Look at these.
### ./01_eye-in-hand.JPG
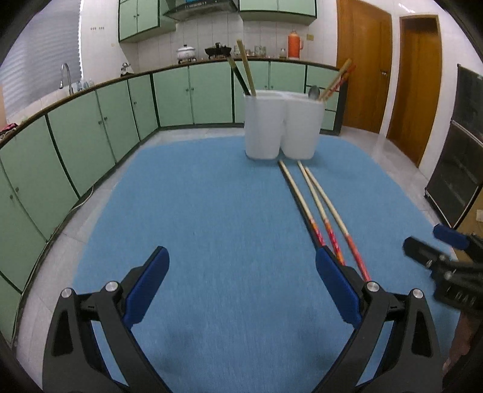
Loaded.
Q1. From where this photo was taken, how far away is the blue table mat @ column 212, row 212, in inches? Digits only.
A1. 9.6

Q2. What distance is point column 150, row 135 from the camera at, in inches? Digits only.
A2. 73.0

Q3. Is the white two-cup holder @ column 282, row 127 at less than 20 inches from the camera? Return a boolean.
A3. true

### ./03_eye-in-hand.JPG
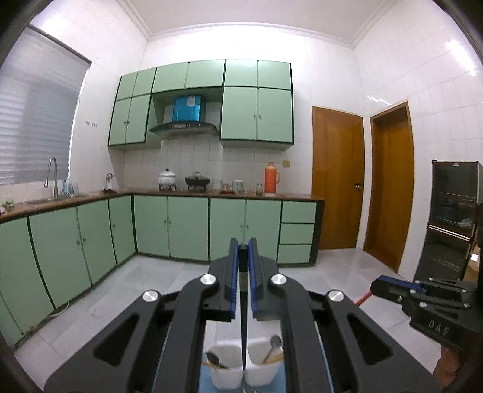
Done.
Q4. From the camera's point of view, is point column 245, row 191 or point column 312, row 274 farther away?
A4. point column 245, row 191

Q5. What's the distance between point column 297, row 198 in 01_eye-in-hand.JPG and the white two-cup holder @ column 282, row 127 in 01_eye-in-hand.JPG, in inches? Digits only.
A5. 5.4

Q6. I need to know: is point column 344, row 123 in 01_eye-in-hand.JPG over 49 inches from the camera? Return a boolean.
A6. true

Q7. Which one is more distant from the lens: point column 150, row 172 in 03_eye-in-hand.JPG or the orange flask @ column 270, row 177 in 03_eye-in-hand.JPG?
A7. point column 150, row 172 in 03_eye-in-hand.JPG

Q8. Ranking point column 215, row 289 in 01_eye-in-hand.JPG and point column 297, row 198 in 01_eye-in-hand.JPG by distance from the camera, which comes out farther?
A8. point column 297, row 198 in 01_eye-in-hand.JPG

